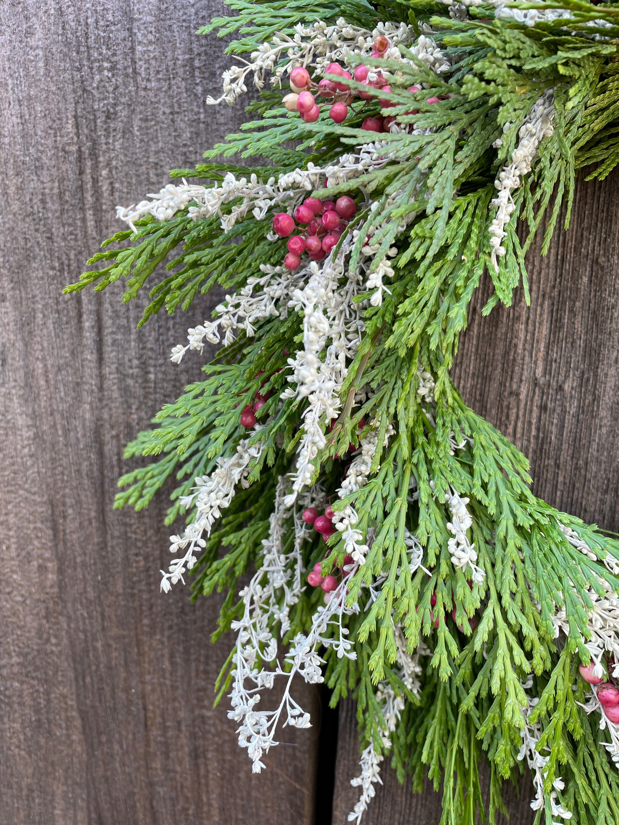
[request] What's the distance to the pepper berry cluster at (343, 92) from the camera position?
[reply] 226 millimetres
[request] Determine the length of the pepper berry cluster at (343, 92).
[reply] 51 millimetres
